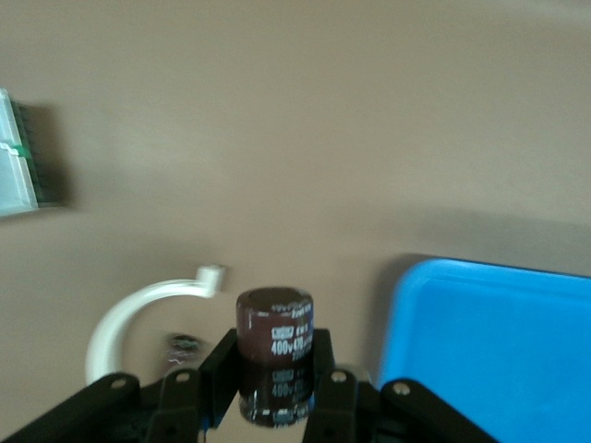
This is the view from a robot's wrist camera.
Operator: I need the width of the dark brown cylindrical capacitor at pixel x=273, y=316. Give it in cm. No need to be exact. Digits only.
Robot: 3
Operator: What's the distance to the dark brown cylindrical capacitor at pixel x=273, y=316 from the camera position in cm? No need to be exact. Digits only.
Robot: 13
